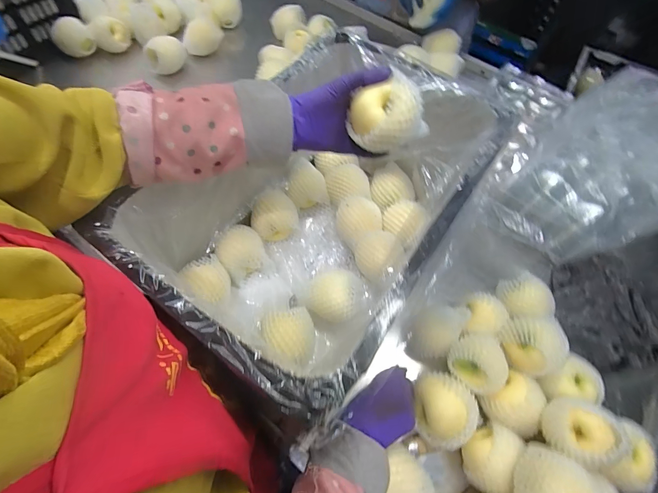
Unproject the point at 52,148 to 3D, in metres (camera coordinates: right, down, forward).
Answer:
(-0.238, -0.084, 0.281)

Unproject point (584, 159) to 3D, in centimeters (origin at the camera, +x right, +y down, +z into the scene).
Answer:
(49.5, -16.9, 66.5)

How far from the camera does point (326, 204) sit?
66.5cm

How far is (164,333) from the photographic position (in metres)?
0.309

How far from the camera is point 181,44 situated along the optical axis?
849mm

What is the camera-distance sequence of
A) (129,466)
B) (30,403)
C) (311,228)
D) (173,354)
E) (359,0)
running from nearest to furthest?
(30,403) → (129,466) → (173,354) → (311,228) → (359,0)

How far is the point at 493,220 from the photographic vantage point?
723mm

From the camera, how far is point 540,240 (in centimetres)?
67.7

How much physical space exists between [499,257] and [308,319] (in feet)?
1.660

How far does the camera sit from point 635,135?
2.296 feet

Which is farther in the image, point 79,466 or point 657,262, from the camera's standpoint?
point 657,262

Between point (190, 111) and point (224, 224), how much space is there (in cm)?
23.7

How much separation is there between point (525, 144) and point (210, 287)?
30.98 inches

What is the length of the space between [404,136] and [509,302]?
372 millimetres

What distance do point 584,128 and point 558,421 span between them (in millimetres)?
604

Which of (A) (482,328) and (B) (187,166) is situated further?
(A) (482,328)

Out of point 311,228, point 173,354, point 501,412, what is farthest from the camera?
point 311,228

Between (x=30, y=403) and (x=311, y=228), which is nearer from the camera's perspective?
(x=30, y=403)

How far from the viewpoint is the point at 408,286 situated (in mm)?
356

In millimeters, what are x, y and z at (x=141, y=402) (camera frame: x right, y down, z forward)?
(-125, 104, 223)

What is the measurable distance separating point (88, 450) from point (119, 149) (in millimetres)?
264

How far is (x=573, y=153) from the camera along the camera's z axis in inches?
26.52

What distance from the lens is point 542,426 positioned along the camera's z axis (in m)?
0.474
